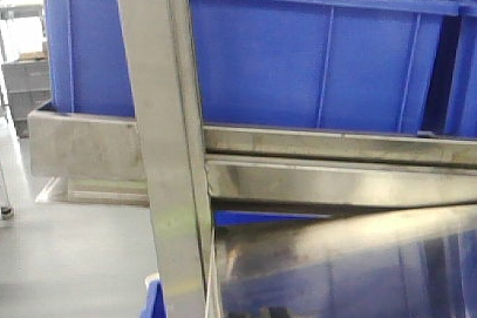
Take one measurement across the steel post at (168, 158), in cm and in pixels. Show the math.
True size ≈ 6.5 cm
Edges: (143, 161), (204, 154)
Apparent size = √((204 − 143)² + (161 − 154)²) = 61 px
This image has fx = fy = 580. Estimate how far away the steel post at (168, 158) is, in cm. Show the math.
Depth = focal length × true size / apparent size = 580 × 6.5 / 61 = 61.8 cm
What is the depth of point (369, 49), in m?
0.664
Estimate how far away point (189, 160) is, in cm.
62.3
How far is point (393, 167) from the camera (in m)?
0.651
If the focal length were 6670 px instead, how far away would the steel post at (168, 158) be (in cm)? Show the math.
Depth = focal length × true size / apparent size = 6670 × 6.5 / 61 = 710.7 cm
